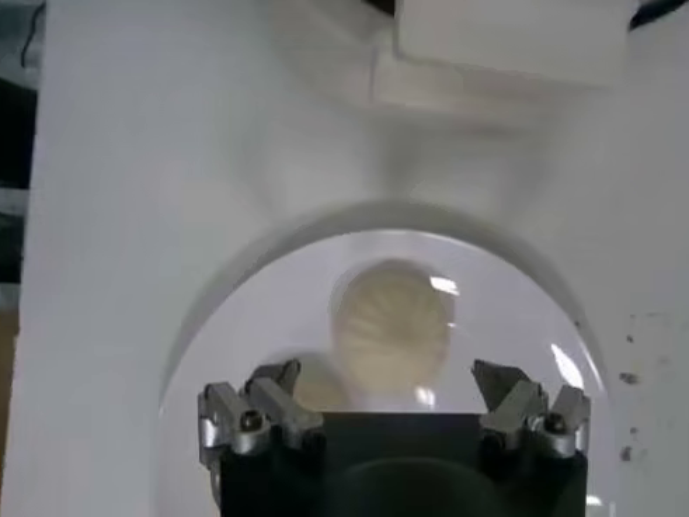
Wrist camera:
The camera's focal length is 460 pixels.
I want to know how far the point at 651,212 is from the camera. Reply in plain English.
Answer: From where the picture was taken, the point at 651,212 is about 321 mm away.
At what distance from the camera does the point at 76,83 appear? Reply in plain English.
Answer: The distance from the camera to the point at 76,83 comes out to 317 mm.
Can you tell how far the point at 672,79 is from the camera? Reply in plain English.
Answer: From where the picture was taken, the point at 672,79 is about 327 mm away.
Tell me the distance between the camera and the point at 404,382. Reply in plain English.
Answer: The point at 404,382 is at a depth of 303 mm.
